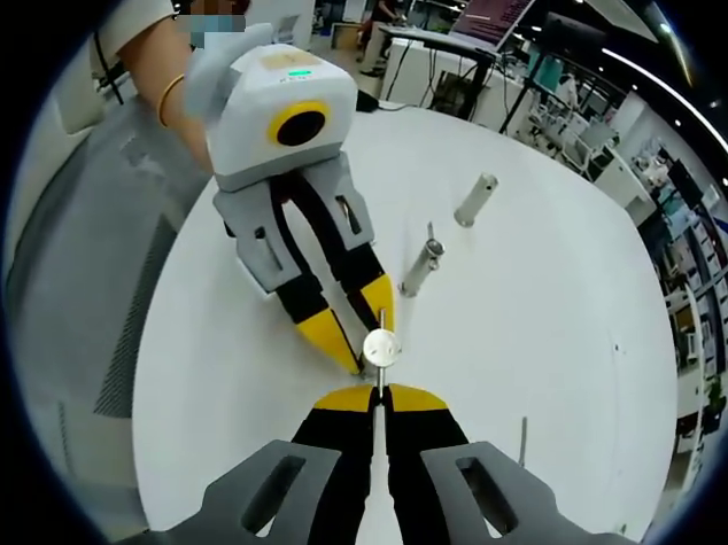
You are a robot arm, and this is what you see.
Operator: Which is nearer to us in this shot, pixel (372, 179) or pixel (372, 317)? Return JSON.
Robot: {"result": "pixel (372, 317)"}
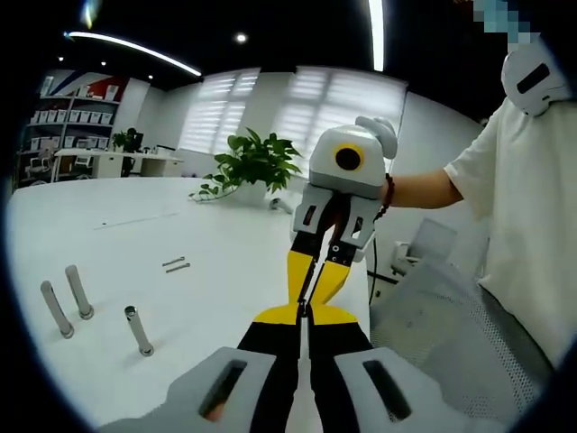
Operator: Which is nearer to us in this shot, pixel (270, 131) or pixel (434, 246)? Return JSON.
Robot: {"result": "pixel (434, 246)"}
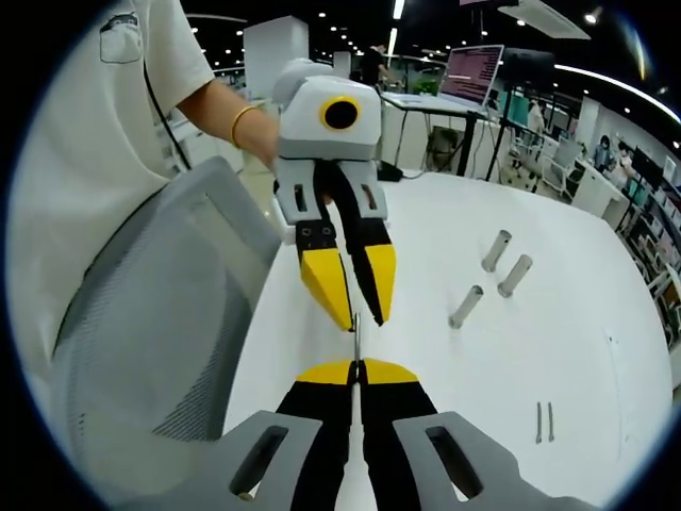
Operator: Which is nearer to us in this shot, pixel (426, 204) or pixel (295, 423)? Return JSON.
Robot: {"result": "pixel (295, 423)"}
